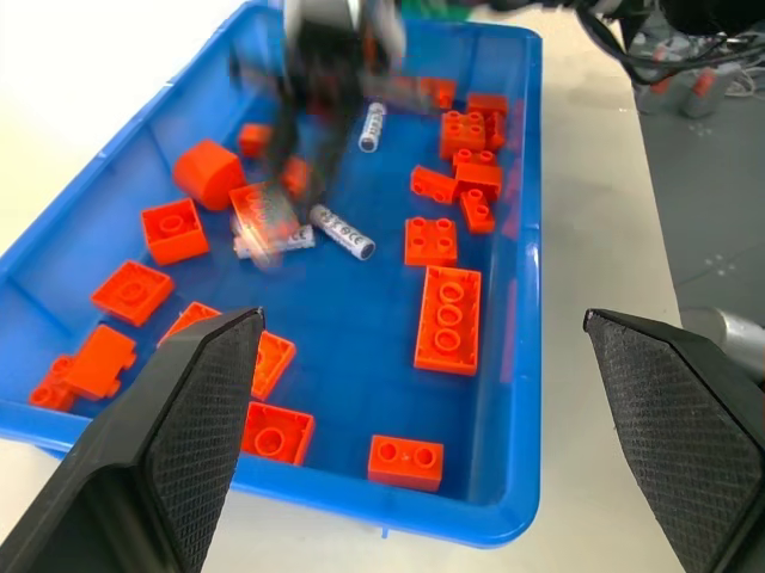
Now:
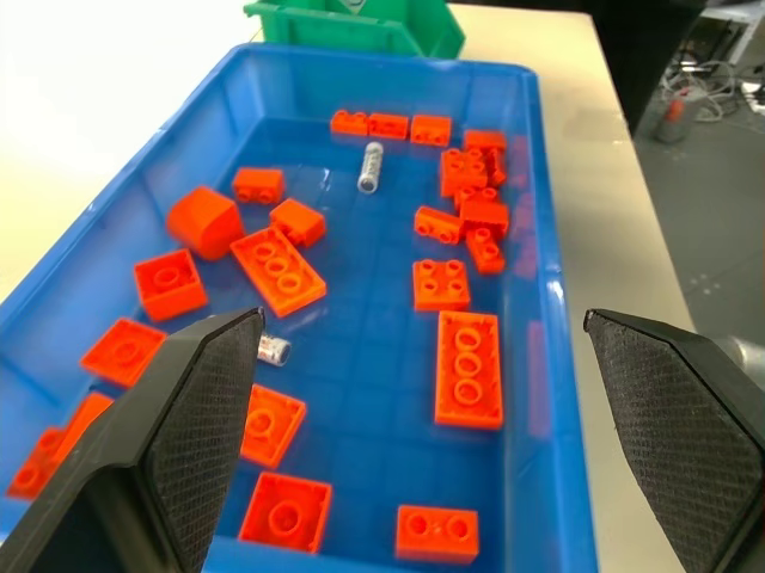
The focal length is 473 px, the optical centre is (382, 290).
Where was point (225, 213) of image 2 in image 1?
[228, 165]
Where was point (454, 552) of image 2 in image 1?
[419, 476]
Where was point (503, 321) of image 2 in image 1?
[488, 277]
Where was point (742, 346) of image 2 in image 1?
[727, 319]
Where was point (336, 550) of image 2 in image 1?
[316, 466]
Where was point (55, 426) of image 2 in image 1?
[67, 353]
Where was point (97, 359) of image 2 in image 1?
[105, 297]
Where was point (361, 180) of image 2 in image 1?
[362, 139]
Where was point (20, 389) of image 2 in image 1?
[36, 317]
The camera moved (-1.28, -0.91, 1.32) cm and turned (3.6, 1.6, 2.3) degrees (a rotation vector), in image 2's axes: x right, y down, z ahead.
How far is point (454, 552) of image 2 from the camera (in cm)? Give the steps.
Same point in image 1: (419, 476)
Lens distortion: small
With the camera's turn undone = (419, 476) rotated by (-3.6, -1.6, -2.3) degrees = (415, 509)
Disparity in y = 509 − 552 = -43 px
Pixels from centre = 509 − 290 = 219 px
Depth = (focal length × move down − pixels from centre × move ahead) / disparity = (473 × (-0.91) − 219 × 1.32) / (-43) = (-430.43 − 289.08) / (-43) = -719.51 / (-43) = 16.7 cm
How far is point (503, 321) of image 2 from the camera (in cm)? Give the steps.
Same point in image 1: (488, 277)
Lens distortion: small
With the camera's turn undone = (488, 277) rotated by (-3.6, -1.6, -2.3) degrees = (474, 303)
Disparity in x = 474 − 503 = -29 px
Pixels from centre = 474 − 382 = 92 px
Depth = (focal length × move right − pixels from centre × move ahead) / disparity = (473 × (-1.28) − 92 × 1.32) / (-29) = (-605.44 − 121.44) / (-29) = -726.88 / (-29) = 25.1 cm
